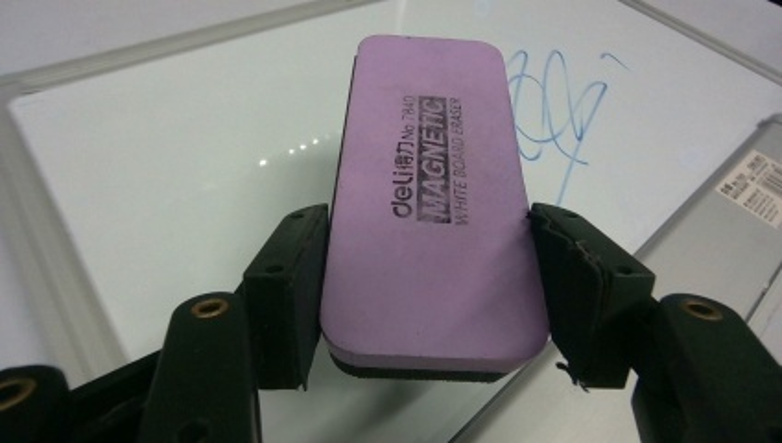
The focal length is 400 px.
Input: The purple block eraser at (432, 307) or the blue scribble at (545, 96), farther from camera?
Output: blue scribble
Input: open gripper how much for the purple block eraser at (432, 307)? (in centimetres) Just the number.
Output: 4.7
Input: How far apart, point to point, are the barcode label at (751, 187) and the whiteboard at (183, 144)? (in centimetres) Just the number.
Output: 28.7
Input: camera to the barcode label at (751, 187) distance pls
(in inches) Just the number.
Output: 8.2
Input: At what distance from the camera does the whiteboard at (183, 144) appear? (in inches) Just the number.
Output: 7.3
